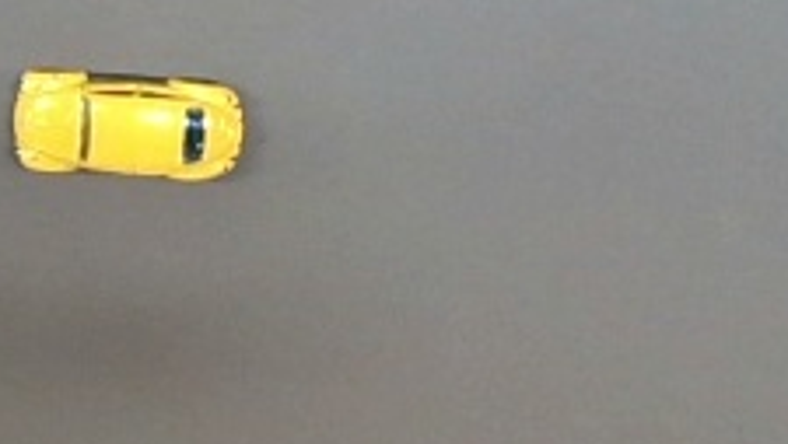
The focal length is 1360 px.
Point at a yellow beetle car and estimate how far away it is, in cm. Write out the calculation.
Pixel: (103, 124)
Edges: (14, 118), (245, 133)
Apparent span = √((245 - 14)² + (133 - 118)²) = 231 px
Physical span ≈ 10.4 cm
Distance from the camera = focal length × physical span / apparent span = 1360 × 10.4 / 231 = 61.2 cm
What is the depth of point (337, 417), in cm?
66.9
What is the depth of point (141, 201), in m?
0.657
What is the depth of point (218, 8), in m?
0.639
